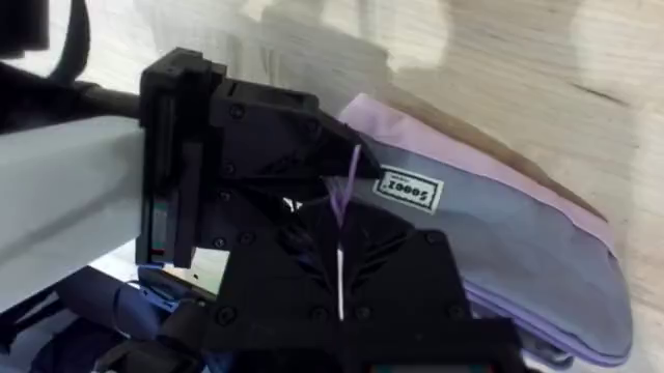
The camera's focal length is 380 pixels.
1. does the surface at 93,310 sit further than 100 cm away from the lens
Yes
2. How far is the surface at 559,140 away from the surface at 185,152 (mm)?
Roughly 231 mm
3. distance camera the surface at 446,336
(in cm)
Roughly 10.3 cm
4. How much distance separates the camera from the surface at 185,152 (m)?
Roughly 0.166 m
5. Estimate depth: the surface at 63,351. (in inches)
Roughly 57.5 in
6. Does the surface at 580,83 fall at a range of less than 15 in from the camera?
Yes
